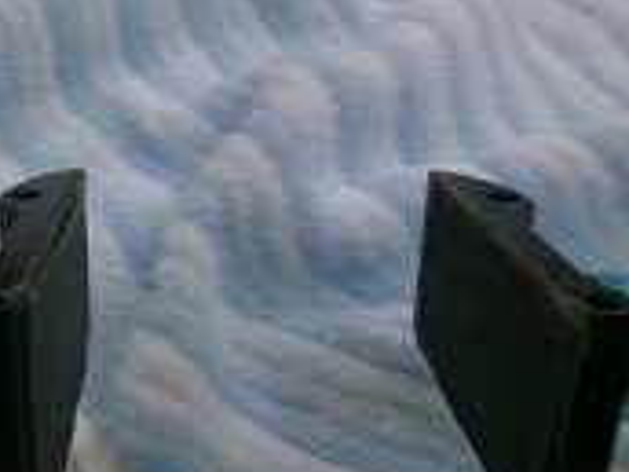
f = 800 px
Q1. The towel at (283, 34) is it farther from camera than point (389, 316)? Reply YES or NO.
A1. YES

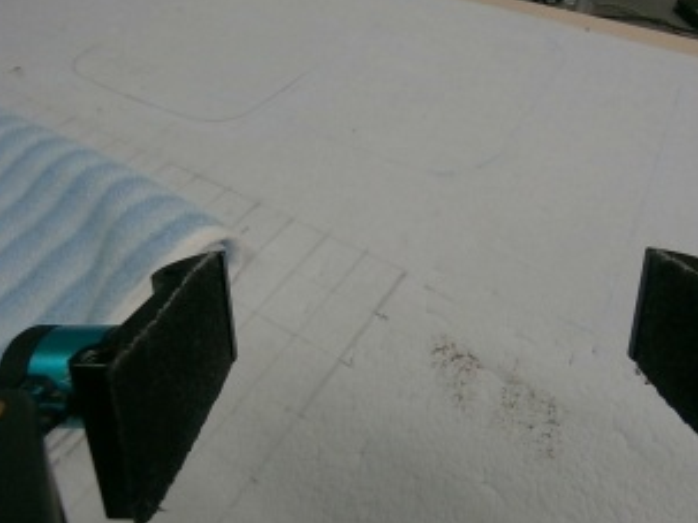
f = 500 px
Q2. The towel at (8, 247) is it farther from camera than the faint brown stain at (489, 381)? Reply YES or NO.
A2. YES

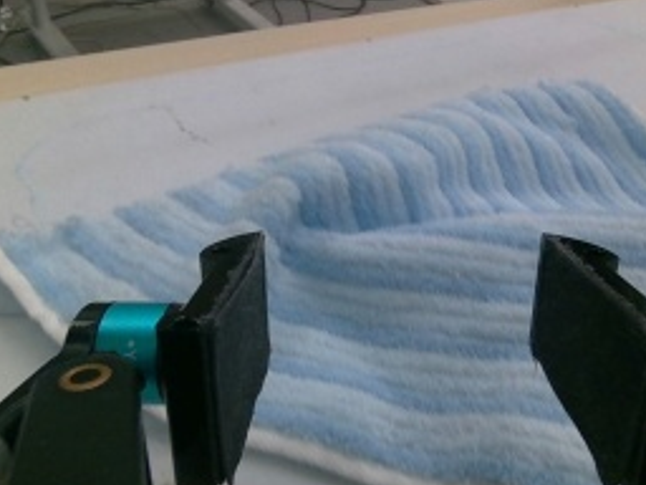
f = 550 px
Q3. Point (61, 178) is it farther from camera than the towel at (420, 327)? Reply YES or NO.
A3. YES

